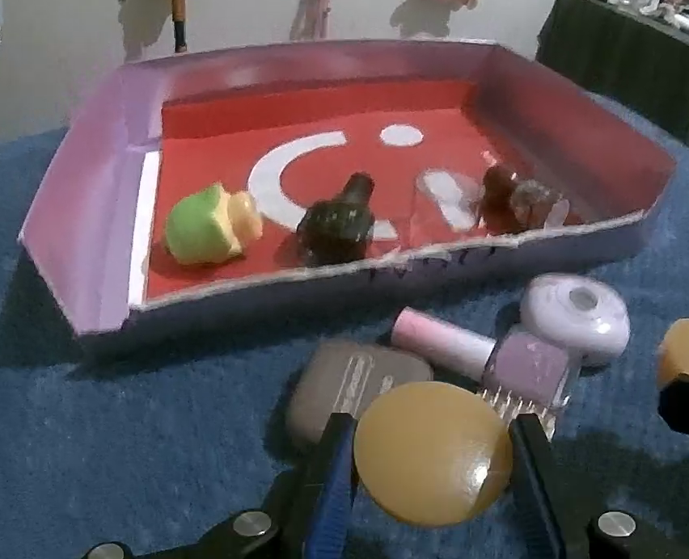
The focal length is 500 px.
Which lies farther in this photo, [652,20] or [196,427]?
[652,20]

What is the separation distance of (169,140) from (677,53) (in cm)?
120.9

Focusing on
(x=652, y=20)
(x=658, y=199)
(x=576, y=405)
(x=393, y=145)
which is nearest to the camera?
(x=576, y=405)

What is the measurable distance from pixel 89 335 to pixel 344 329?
0.11 metres

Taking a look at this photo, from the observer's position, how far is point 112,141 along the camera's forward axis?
1.053 feet

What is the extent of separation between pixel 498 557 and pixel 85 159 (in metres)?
0.28

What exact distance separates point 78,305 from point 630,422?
0.802 feet

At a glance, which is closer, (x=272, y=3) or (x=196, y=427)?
(x=196, y=427)

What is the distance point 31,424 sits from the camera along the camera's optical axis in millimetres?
175

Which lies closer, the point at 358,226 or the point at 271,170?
the point at 358,226

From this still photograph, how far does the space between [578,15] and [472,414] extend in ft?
5.21

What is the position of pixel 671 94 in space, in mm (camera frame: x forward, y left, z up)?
(997, -799, 487)

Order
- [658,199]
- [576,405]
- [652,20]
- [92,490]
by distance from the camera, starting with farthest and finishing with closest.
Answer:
[652,20] → [658,199] → [576,405] → [92,490]

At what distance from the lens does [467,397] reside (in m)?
0.12

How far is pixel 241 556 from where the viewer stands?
2.82 inches

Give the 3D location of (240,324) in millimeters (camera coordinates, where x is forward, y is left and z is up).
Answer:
(209, 44, -19)

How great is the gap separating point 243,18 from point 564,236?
4.163 feet

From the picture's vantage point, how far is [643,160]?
254 mm

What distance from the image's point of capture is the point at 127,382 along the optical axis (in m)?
0.20

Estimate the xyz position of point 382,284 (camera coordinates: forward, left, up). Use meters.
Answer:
(0.210, -0.016, -0.002)

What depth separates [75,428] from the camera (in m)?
0.18

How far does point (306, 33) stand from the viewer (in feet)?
4.22

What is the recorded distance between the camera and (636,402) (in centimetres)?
18.6
